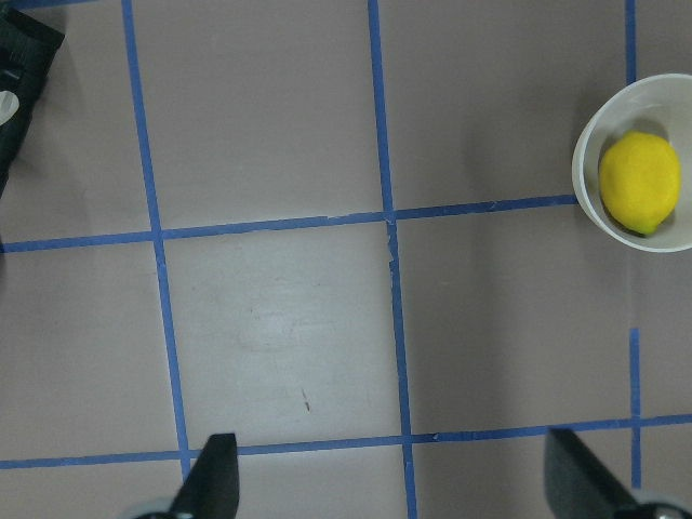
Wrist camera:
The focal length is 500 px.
where's the lemon @ (640, 182) from the tool tip, lateral vertical and depth
(Unit: millimeters)
right by 241; up by 95; forward by 293
